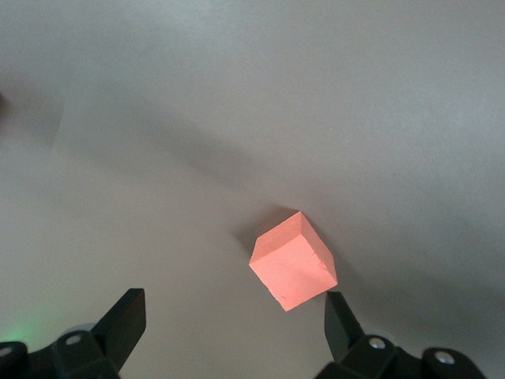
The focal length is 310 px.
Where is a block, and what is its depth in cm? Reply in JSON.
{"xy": [292, 260], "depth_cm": 27.9}
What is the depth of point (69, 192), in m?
0.360
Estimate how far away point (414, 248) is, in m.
0.319
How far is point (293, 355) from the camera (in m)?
0.380
